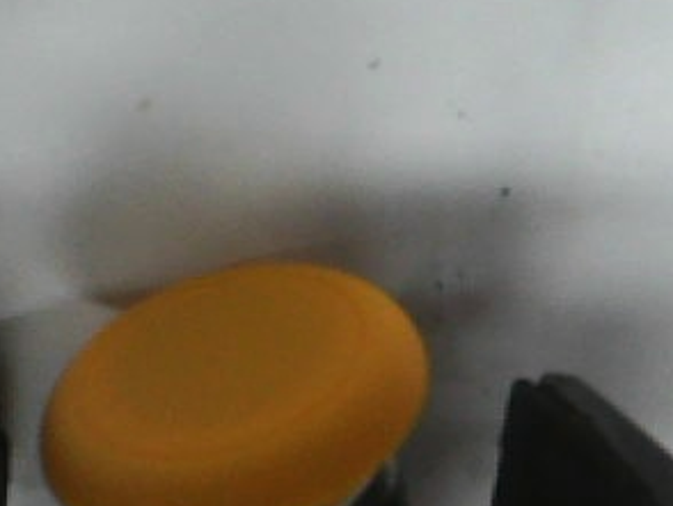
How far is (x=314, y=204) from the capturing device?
0.416 ft

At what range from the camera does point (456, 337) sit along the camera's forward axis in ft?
0.455

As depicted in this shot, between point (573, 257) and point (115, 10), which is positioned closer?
point (115, 10)

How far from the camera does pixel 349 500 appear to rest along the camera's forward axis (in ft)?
0.347

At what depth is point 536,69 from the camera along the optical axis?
0.128 m

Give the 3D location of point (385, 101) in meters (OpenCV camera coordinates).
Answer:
(0.005, -0.017, 0.125)

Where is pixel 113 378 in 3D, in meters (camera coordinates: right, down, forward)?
(-0.021, 0.012, 0.106)

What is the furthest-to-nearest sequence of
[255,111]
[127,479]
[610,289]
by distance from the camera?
[610,289] → [255,111] → [127,479]

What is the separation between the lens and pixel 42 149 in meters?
0.116

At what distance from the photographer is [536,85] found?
0.423 ft

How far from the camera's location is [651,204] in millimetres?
139

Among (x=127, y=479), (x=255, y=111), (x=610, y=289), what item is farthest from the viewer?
(x=610, y=289)

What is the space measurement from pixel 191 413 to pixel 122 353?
0.011m

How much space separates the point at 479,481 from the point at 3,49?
8.1 cm

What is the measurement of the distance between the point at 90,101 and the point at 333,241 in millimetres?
32

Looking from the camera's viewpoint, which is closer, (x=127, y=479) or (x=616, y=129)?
(x=127, y=479)

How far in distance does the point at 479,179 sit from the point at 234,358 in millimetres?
41

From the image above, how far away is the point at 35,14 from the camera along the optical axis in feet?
0.363

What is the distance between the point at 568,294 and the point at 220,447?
5.8 cm

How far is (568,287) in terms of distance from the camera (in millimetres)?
140

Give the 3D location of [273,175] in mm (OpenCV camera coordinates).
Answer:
(-7, -9, 124)

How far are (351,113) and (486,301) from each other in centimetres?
3.0

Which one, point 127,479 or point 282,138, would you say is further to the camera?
point 282,138
